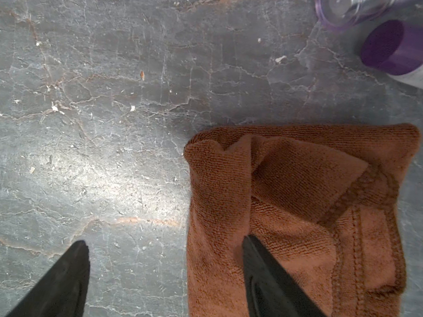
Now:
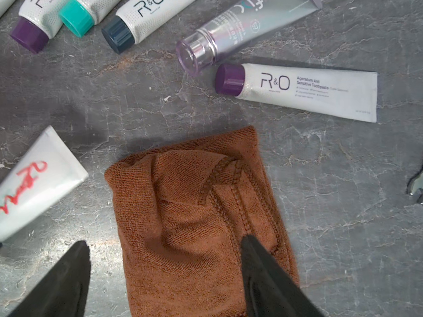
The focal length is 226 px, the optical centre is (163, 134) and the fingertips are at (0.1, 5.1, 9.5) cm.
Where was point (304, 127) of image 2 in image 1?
out of view
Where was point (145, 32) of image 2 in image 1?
out of view
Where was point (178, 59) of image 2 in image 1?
[313, 2]
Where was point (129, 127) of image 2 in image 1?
[219, 90]
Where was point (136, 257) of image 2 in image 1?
[219, 269]
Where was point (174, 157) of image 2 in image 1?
[287, 148]
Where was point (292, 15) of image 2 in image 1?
out of view
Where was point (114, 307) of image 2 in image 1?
[162, 288]
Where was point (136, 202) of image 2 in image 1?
[230, 201]
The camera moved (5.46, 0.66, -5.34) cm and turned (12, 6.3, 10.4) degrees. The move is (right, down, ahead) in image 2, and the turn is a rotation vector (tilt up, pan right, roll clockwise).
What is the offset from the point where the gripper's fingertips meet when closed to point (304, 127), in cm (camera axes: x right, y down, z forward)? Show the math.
Match in image 1: out of view, so can't triangulate
Estimated depth ≈ 23.7 cm
Right of the camera = (x - centre x) * depth / focal length = (304 - 163) * 23.7 / 226 = 14.8 cm
Down from the camera = (y - centre y) * depth / focal length = (127 - 134) * 23.7 / 226 = -0.7 cm
From the fingertips = (right, down, depth) - fingertips = (14.8, -0.7, 23.7) - (0.1, 5.1, 9.5) = (14.7, -5.8, 14.2) cm
Would the fingertips close on that exact spot? no
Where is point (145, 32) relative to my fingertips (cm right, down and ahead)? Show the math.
Match in image 1: out of view, so can't triangulate
Estimated depth ≈ 21.6 cm
Right of the camera ≈ -1.8 cm
Down from the camera ≈ -9.1 cm
From the fingertips = (right, down, depth) - fingertips = (-1.8, -9.1, 21.6) - (0.1, 5.1, 9.5) = (-1.9, -14.2, 12.1) cm
Would the fingertips close on that exact spot? no
